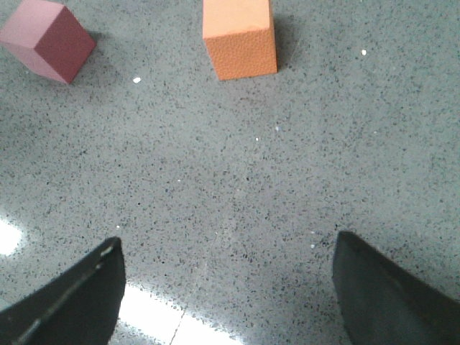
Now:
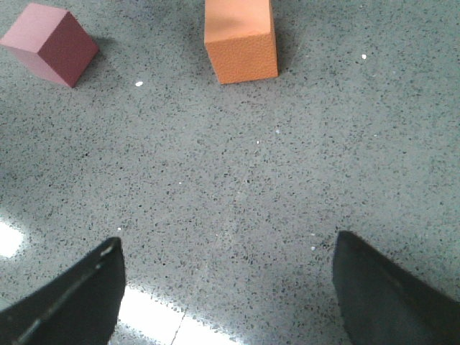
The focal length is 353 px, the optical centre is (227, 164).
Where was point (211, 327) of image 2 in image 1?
[211, 325]
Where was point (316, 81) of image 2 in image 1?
[316, 77]
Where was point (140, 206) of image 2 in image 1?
[139, 204]
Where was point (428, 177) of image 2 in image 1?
[428, 175]
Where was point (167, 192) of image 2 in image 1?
[166, 190]
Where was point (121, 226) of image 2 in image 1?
[119, 224]
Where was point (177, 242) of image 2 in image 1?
[177, 240]
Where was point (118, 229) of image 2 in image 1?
[117, 227]
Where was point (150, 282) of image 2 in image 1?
[149, 280]
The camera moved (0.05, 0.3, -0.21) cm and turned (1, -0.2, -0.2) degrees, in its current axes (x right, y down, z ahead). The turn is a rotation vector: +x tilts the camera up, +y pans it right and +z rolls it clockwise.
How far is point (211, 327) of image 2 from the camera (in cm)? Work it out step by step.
Match in image 1: (211, 325)
Lens distortion: small
Corrected for the turn = (211, 325) rotated by (-1, 0.2, 0.2) degrees = (212, 332)
Parallax in y = 332 − 327 = 5 px, too small to triangulate
Depth ≈ 27.3 cm
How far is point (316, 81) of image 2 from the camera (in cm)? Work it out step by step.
Match in image 1: (316, 77)
Lens distortion: small
Corrected for the turn = (316, 77) rotated by (-1, 0.2, 0.2) degrees = (317, 84)
Parallax in y = 84 − 81 = 3 px, too small to triangulate
Depth ≈ 34.3 cm
